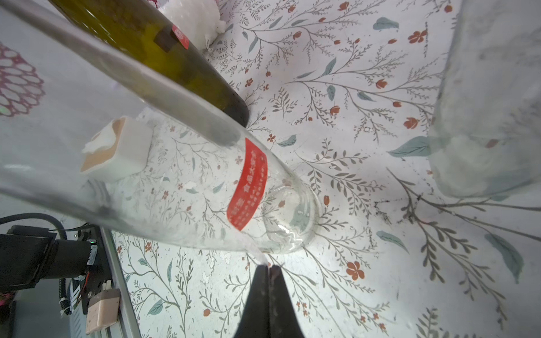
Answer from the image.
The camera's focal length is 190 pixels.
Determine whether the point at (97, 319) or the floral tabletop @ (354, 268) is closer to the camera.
Closer: the floral tabletop @ (354, 268)
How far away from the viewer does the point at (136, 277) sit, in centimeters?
I'd say 31.8 centimeters.
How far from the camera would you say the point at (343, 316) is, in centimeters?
The depth is 16.4 centimeters.
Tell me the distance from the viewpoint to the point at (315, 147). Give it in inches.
That's 9.2 inches.
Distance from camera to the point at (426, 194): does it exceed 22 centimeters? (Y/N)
N
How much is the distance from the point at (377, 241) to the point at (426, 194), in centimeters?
It's about 5.4 centimeters.
